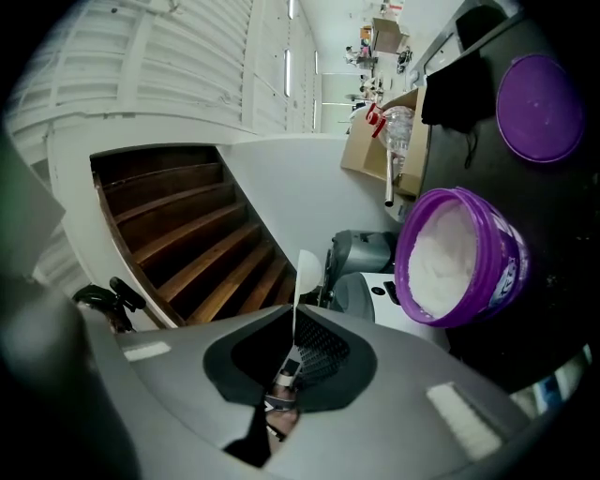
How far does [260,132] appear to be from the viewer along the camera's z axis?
6.583 feet

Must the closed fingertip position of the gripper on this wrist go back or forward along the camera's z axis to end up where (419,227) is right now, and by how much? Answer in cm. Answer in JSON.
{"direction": "forward", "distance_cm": 8.5}

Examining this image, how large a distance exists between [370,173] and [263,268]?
4.339 ft

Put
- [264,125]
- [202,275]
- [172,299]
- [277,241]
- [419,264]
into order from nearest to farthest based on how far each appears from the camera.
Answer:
[419,264] → [172,299] → [202,275] → [277,241] → [264,125]

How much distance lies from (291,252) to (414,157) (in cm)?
149.1

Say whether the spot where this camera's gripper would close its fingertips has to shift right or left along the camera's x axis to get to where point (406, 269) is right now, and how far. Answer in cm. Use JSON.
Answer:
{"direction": "right", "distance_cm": 19.2}

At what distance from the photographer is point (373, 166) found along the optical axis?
0.990 m

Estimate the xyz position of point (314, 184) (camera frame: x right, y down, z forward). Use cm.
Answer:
(16.3, -49.7, 133.6)

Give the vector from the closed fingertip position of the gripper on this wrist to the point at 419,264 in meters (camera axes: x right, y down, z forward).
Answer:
(0.207, -0.004, 0.082)

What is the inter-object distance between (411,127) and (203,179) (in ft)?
5.355

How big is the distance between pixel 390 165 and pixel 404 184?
15.8 centimetres

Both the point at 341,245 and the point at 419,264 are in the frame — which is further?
the point at 341,245

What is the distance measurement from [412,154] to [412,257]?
55.8 cm

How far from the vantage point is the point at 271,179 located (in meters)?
1.408

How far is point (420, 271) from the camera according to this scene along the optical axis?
0.601ft

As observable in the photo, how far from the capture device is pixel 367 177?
1.187 metres

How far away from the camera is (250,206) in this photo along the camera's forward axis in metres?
1.546

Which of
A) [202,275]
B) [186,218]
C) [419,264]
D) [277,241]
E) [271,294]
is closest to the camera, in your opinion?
[419,264]

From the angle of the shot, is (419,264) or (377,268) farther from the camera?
(377,268)

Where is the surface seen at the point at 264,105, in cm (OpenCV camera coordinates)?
(-61.9, -243.3, 207.1)

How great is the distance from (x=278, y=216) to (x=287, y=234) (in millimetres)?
237

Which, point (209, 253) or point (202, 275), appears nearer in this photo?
point (202, 275)

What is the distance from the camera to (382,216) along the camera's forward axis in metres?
1.272

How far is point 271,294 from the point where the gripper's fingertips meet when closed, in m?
1.392

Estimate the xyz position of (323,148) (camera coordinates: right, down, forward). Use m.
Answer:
(0.245, -0.812, 1.200)

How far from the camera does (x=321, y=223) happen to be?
1.474 m

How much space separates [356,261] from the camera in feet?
3.034
